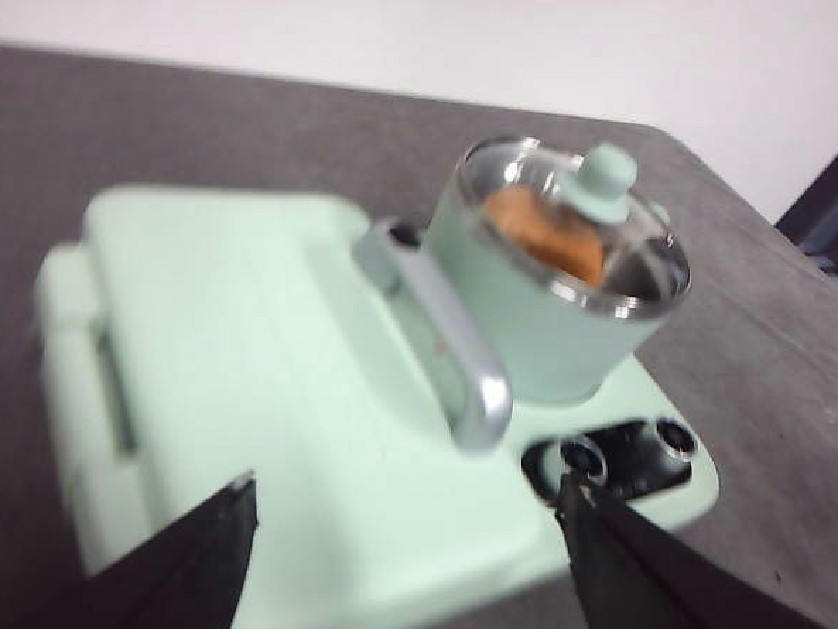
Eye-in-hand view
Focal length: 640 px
<question>For alignment with the steamer at (556,331), would you move the gripper left or right?</question>
<answer>That's right.</answer>
<question>Along the approach vector, what's the offset from the TCP to the steamer at (556,331)?</question>
<answer>Looks like 0.220 m.</answer>
